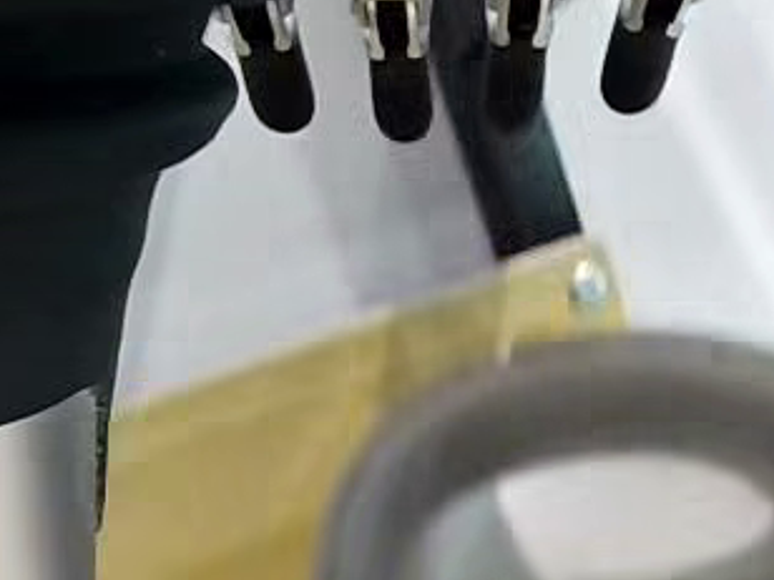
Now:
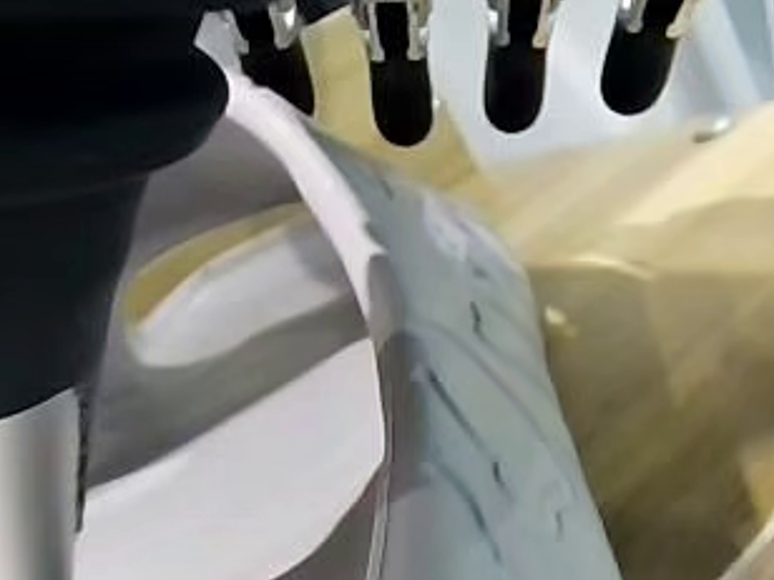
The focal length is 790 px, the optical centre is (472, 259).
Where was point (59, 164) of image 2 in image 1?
on the gripper
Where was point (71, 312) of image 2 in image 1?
on the gripper
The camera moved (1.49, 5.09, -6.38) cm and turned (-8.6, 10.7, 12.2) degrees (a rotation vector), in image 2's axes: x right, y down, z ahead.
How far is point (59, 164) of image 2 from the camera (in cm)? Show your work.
Match in image 1: it moves with the camera, so can't triangulate
Depth ≈ 5.4 cm
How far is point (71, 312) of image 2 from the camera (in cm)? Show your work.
Match in image 1: it moves with the camera, so can't triangulate
Depth ≈ 6.2 cm
